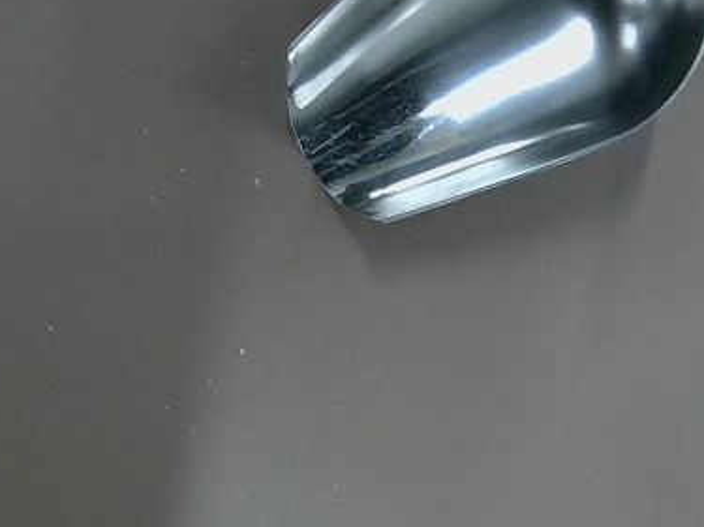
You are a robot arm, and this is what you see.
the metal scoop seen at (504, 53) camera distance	30.2cm
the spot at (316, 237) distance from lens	32.6cm
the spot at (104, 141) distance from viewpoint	32.7cm
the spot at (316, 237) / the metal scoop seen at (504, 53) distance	9.3cm
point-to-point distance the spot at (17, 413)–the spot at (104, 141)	10.6cm
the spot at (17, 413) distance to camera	32.5cm
